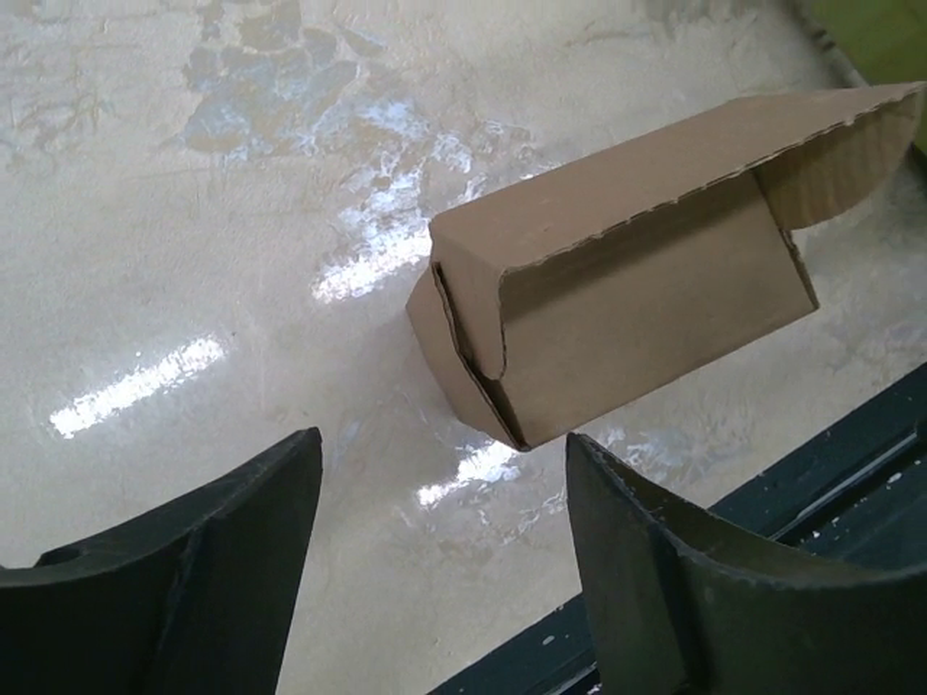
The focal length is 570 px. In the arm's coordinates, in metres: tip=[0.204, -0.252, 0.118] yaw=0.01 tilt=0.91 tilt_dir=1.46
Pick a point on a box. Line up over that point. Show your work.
Box: pixel (587, 283)
Spot straight below the gripper: (414, 419)
Gap right in the image ≈ 0.043 m
Gap up in the image ≈ 0.046 m
Image right, in the arm's axes = (cos(yaw), sin(yaw)) = (cos(0.01), sin(0.01)) = (1.000, 0.010)
Image up, in the arm's axes = (-sin(yaw), cos(yaw)) = (-0.010, 1.000)
Move = gap right · image right + gap up · image up = 0.043 · (1.000, 0.010) + 0.046 · (-0.010, 1.000) = (0.043, 0.046) m
Goal = tip + move = (0.204, -0.252) + (0.043, 0.046) = (0.247, -0.206) m
Length of the move = √(0.043² + 0.046²) = 0.063 m
Already lined up (within 0.02 m)? 0.063 ≥ 0.02, so no
